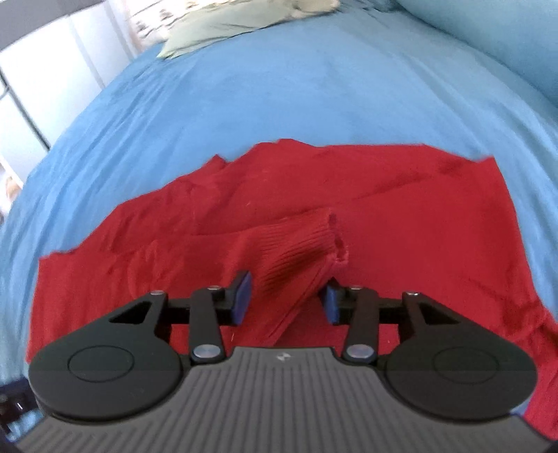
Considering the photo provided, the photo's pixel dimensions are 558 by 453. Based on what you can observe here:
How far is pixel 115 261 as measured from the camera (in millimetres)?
209

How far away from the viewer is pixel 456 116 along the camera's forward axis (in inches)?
9.54

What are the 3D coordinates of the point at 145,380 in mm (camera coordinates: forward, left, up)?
(44, 31, -35)

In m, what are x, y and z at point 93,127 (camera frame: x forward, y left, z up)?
(0.486, 0.472, 0.237)

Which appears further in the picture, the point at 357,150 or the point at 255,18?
the point at 255,18

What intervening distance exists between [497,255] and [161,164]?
351mm

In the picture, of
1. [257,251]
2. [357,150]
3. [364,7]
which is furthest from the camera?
[364,7]

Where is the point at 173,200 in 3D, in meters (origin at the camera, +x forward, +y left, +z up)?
(0.241, 0.110, 0.022)

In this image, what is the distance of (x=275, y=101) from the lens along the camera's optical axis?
0.32 m

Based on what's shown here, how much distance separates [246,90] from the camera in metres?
0.37

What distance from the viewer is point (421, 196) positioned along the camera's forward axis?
18.4 centimetres

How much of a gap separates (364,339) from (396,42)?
57.8cm

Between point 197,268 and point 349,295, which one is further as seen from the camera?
point 197,268

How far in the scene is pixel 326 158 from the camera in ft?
0.77

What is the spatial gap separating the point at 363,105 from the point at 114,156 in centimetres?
37.2

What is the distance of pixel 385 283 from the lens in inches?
6.01

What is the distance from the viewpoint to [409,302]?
0.08 metres

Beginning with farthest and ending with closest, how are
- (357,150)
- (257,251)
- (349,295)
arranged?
(357,150)
(257,251)
(349,295)

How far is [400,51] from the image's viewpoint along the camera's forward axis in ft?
1.25

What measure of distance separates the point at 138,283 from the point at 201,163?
15.1cm

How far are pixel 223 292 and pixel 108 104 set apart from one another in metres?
0.78

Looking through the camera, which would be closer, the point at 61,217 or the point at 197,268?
the point at 197,268

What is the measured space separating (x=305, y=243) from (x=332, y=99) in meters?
0.24
